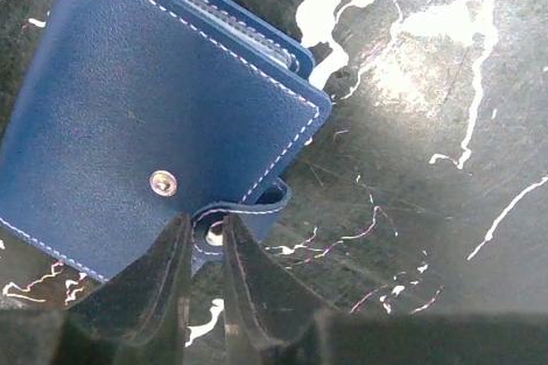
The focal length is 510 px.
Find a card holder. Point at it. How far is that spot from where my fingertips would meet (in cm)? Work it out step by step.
Where the fingertips would meet: pixel (185, 217), depth ≈ 14.9 cm
Card holder: pixel (168, 112), depth ≈ 14.1 cm
Ahead = object depth − fingertip depth = 14.1 − 14.9 = -0.8 cm
Right of the fingertips ≈ -0.4 cm
Down from the fingertips ≈ -3.0 cm
Straight-line distance = √(ahead² + right² + down²) = √((-0.8)² + (-0.4)² + (-3.0)²) = 3.1 cm
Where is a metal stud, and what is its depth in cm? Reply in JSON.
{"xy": [161, 181], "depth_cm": 15.4}
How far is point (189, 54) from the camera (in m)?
0.130
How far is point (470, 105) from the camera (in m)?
0.147
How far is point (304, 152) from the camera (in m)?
0.164
